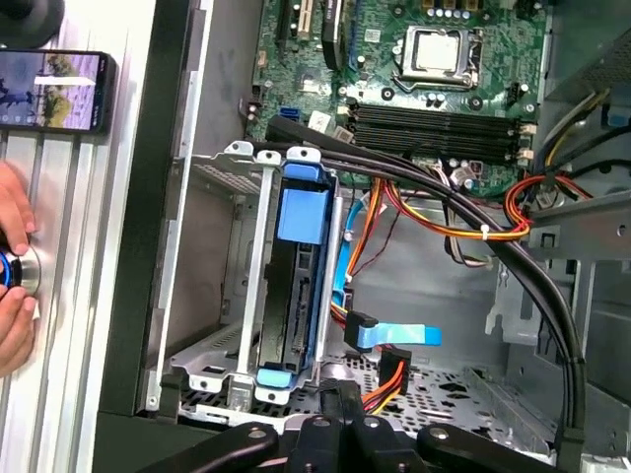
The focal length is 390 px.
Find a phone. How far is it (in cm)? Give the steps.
Location: (54, 91)
Edges: (54, 131), (57, 50)
Span in pixels = sqrt((57 - 54)**2 + (131 - 50)**2) = 81 px
Physical span ~ 7.9 cm
Depth = focal length * physical span / span in pixels = 390 * 7.9 / 81 = 38.0 cm
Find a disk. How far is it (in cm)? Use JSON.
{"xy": [297, 286], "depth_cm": 20.2}
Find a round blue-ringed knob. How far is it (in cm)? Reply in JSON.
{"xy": [15, 271], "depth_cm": 36.3}
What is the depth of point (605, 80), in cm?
29.0
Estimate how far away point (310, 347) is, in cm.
20.6
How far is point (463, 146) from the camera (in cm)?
32.5
